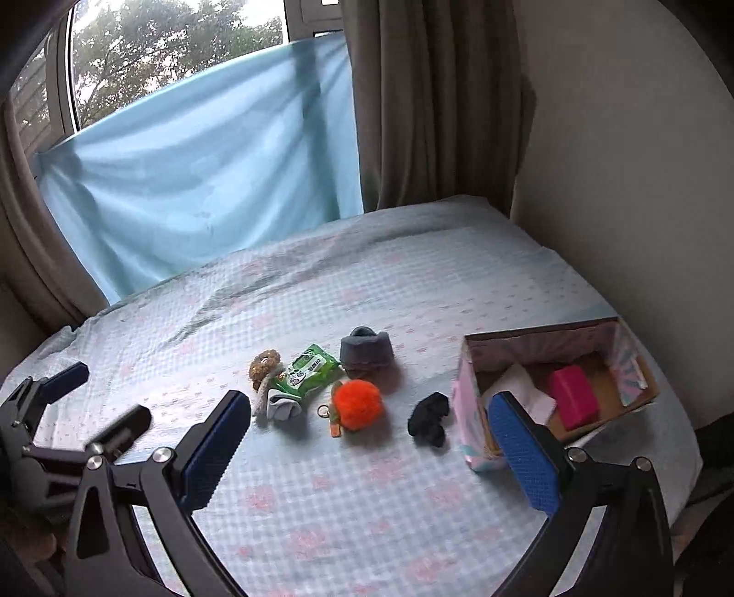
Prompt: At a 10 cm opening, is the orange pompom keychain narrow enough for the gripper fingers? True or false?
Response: true

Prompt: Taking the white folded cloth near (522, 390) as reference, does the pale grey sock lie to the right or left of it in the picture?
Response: left

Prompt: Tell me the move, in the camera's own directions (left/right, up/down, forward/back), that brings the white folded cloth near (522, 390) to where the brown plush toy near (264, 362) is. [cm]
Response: left 40.9, up 3.4, forward 7.7

